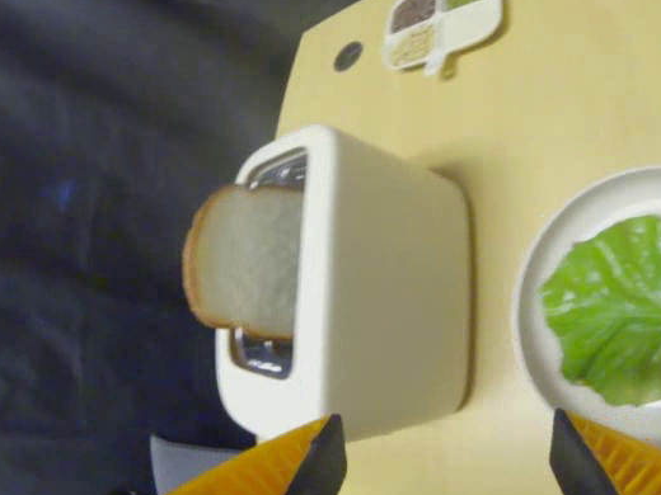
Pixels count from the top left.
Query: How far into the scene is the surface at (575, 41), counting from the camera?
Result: 11.6 in
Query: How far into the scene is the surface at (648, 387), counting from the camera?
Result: 7.3 in
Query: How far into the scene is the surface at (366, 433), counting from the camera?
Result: 9.1 in
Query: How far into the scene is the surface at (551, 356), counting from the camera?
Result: 10.0 in
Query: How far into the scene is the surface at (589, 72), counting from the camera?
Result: 11.1 in
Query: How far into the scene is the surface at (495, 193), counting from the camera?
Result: 13.0 in
